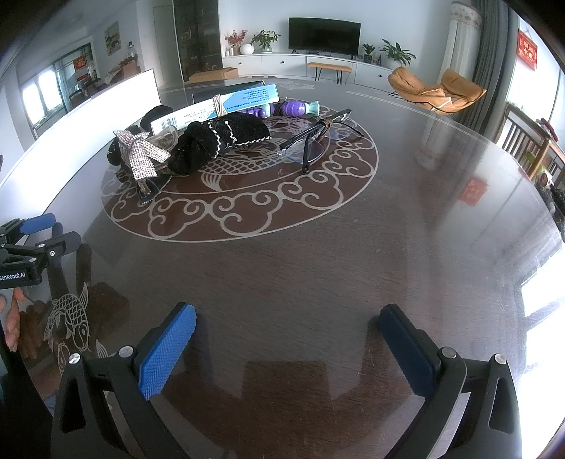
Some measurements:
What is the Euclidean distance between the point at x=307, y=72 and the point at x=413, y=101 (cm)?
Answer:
138 centimetres
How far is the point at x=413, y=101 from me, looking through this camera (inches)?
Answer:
45 inches
